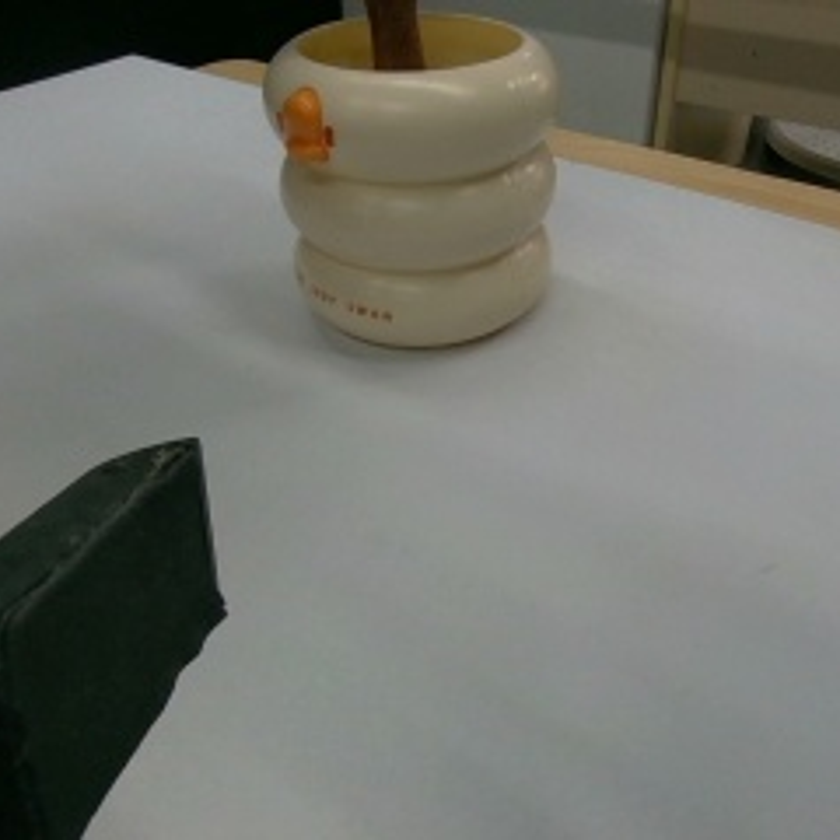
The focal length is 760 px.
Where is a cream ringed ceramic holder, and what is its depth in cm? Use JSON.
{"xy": [418, 166], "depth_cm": 24.0}
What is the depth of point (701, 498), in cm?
23.1
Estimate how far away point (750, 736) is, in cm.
17.3
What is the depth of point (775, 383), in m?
0.274
